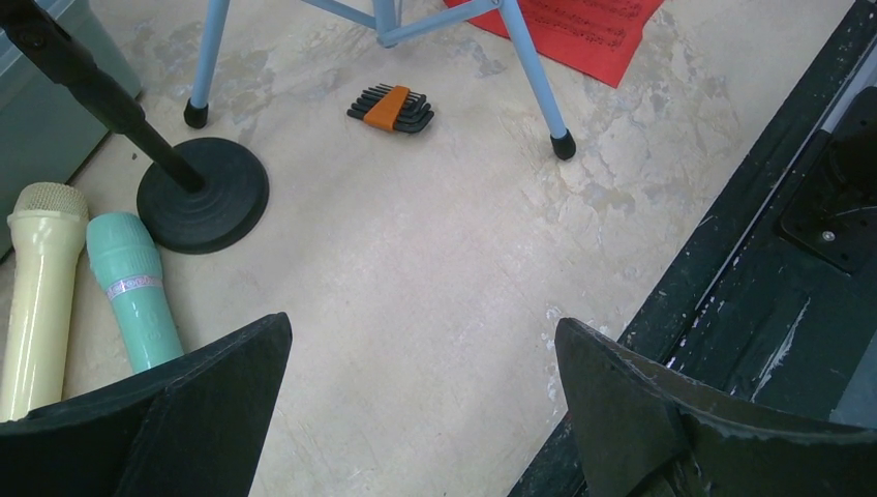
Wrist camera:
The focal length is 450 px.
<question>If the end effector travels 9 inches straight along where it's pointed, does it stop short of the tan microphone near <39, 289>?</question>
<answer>no</answer>
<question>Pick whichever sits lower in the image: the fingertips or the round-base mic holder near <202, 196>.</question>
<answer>the fingertips</answer>
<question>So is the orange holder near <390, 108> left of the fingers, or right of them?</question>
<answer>left</answer>
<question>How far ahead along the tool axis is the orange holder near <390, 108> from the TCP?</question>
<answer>roughly 11.5 inches</answer>
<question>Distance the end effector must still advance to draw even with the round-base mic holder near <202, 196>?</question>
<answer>roughly 8.0 inches</answer>
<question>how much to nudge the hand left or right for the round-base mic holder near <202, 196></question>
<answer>7.8 inches to the left</answer>
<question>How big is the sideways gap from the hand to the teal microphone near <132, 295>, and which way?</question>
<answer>8.8 inches to the left</answer>
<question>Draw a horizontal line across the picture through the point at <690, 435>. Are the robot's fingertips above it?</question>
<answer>yes</answer>
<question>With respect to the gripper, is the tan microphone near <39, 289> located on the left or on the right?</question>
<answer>left</answer>
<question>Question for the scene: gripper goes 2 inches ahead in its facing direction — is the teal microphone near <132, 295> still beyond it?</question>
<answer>yes</answer>
